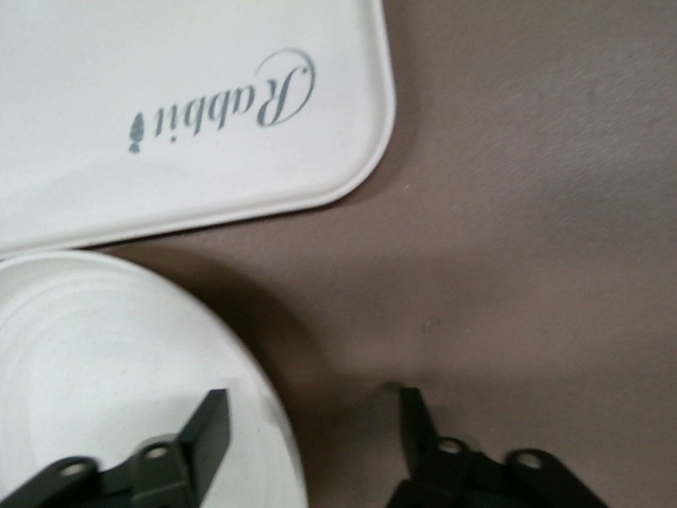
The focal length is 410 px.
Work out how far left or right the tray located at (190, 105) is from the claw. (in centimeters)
5.0 to the left
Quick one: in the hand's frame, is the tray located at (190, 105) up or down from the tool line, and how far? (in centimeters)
12.0 up
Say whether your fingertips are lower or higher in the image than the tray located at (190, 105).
lower
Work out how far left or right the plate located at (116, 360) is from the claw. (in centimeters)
8.4 to the left
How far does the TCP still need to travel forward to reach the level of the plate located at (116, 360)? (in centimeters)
1.0
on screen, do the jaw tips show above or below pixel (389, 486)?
above
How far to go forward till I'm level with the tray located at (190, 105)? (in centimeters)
1.5
